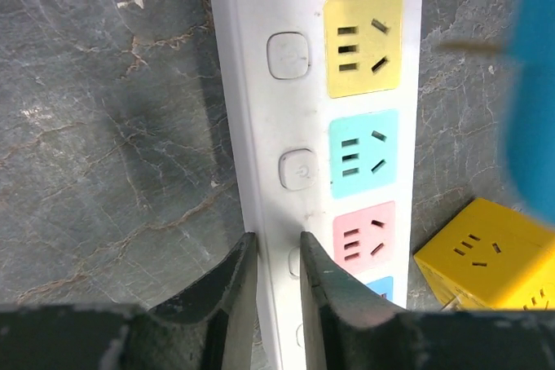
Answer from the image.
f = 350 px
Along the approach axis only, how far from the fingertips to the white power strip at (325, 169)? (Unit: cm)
1.9 cm
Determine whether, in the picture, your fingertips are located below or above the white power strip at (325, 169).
below
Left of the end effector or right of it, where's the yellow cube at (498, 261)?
right
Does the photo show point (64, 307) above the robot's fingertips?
no
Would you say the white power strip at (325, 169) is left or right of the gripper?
right
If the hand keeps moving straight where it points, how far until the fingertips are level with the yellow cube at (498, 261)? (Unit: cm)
1.2 cm
